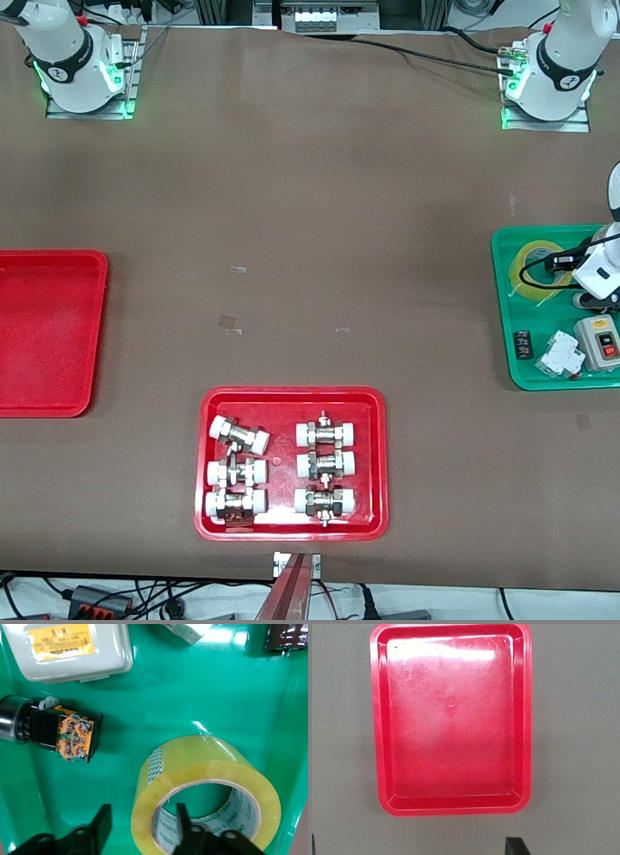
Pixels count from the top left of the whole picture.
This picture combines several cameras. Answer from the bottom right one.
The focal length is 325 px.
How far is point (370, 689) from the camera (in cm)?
56.5
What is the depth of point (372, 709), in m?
0.569
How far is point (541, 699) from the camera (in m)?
0.562
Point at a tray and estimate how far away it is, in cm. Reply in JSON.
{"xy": [453, 715], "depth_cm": 56.7}
